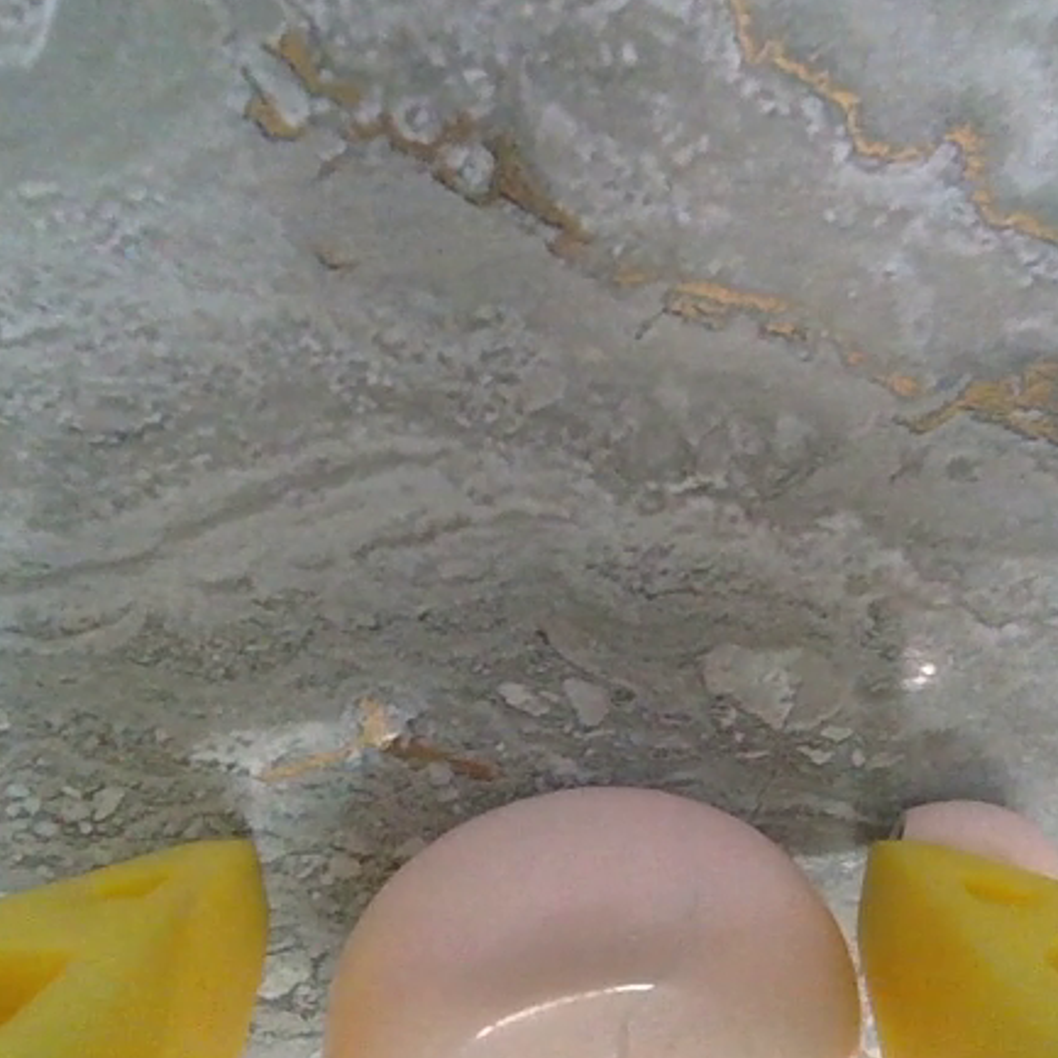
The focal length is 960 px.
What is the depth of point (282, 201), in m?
0.068
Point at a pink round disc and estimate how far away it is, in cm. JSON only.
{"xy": [597, 954], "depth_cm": 7.4}
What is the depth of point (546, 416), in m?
0.077
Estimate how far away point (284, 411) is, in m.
0.074
